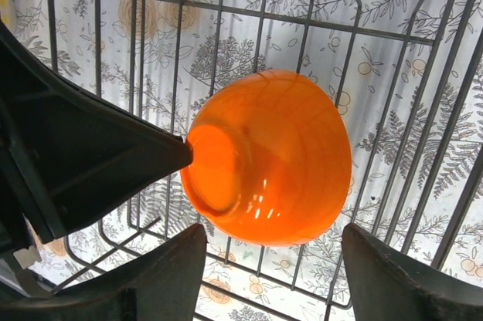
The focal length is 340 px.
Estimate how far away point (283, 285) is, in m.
0.30
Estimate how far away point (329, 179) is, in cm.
18.6
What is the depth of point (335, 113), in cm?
19.4
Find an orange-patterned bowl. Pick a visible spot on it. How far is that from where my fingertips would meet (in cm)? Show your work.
Where the fingertips would meet: pixel (273, 230), depth ≈ 14.9 cm
Orange-patterned bowl: pixel (266, 177), depth ≈ 17.5 cm
Ahead = object depth - fingertip depth = 17.5 - 14.9 = 2.6 cm
Right of the fingertips ≈ -0.4 cm
Down from the fingertips ≈ -2.5 cm
Straight-line distance = sqrt(ahead^2 + right^2 + down^2) = sqrt(2.6^2 + (-0.4)^2 + (-2.5)^2) = 3.6 cm
